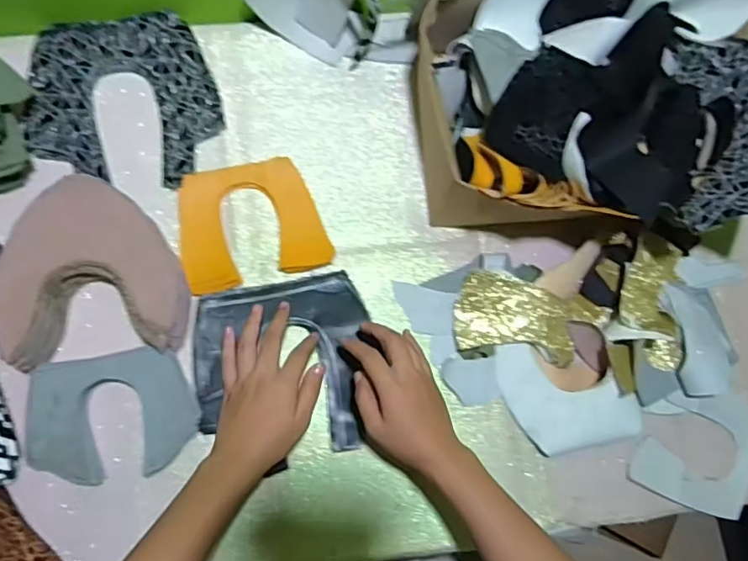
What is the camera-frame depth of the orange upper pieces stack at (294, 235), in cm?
57.6
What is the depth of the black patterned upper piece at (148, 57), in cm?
57.9
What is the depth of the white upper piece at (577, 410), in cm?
57.0
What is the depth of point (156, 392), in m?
0.511
